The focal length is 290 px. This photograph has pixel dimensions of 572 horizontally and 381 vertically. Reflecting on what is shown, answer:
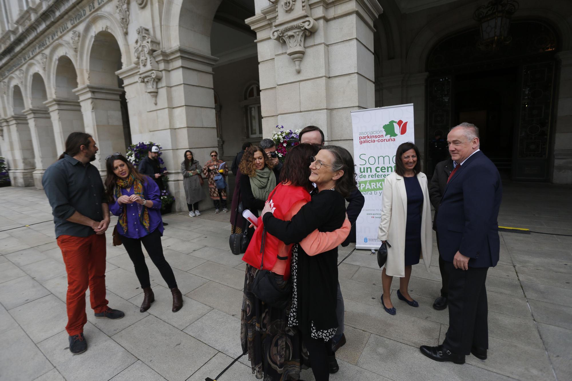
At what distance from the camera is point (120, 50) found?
31.9 feet

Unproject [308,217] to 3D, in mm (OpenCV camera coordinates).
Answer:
(129, 155, 1678)

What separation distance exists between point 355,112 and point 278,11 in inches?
98.6

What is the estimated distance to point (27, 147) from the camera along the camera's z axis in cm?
1766

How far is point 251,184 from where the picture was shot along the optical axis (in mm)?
3680

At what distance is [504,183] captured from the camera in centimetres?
1027

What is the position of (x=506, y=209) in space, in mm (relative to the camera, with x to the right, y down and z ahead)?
(5108, 445, 6762)

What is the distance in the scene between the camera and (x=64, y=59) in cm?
1220

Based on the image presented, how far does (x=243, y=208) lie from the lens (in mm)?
3695

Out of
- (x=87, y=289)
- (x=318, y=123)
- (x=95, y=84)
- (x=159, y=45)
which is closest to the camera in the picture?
(x=87, y=289)

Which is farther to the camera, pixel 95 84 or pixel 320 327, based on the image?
pixel 95 84

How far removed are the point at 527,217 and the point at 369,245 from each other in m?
3.85

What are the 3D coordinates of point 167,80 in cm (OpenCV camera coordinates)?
(-328, -304, 803)

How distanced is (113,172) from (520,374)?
4.12 metres

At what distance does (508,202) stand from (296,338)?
7780 mm

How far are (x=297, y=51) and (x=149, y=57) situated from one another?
189 inches

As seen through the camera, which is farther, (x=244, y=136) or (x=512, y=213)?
(x=244, y=136)

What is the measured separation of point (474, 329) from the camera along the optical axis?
240cm

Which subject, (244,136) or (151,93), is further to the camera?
(244,136)

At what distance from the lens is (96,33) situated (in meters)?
9.71

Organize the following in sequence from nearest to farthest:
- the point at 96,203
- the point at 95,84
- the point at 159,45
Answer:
the point at 96,203 < the point at 159,45 < the point at 95,84

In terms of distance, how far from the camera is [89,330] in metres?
3.09

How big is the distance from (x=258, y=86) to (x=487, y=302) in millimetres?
15476
